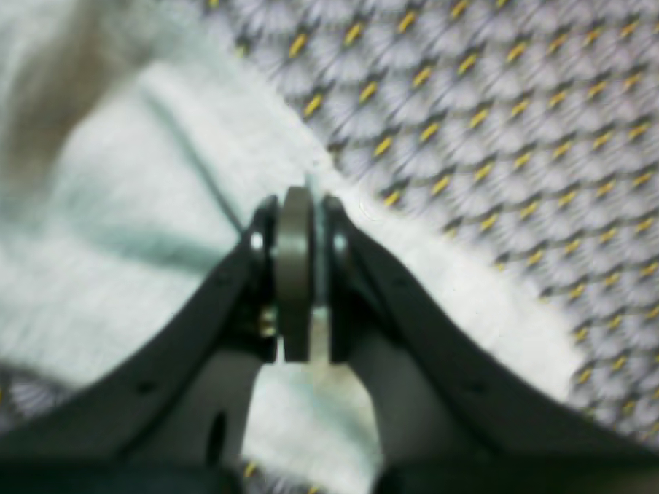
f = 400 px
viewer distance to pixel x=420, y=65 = 190 mm
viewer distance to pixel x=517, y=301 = 196 mm
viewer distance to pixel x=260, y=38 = 168 mm
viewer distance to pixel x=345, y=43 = 179 mm
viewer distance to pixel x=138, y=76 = 159 mm
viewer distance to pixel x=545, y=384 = 191 mm
